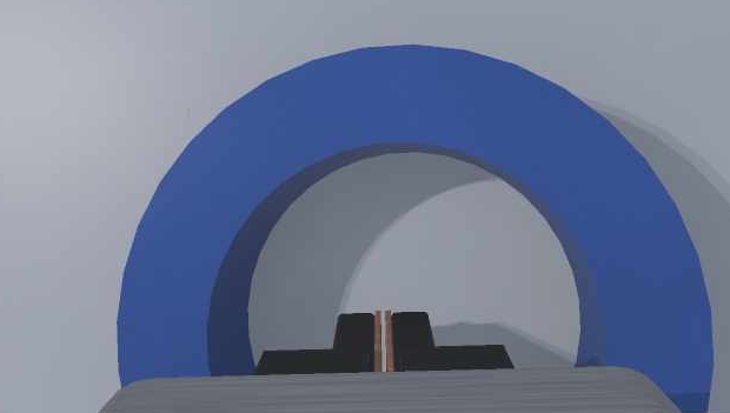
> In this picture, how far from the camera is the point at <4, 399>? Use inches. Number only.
6.1
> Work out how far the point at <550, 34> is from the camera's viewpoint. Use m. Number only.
0.136
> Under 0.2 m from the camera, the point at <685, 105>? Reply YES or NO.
YES
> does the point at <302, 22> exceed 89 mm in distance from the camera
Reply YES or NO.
YES
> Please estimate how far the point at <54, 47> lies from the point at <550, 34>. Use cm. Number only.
11.9
